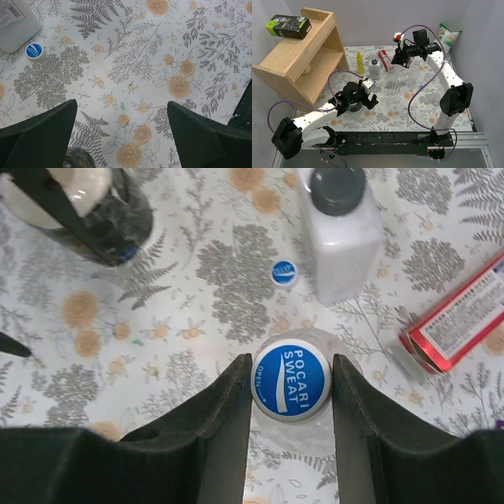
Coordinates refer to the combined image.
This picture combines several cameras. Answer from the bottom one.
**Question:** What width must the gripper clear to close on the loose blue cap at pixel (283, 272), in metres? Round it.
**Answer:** 0.03 m

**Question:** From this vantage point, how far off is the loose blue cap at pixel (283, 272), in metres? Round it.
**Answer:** 0.40 m

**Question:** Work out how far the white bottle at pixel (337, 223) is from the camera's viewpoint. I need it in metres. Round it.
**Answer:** 0.25 m

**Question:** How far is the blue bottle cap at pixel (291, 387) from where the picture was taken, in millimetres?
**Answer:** 132 mm

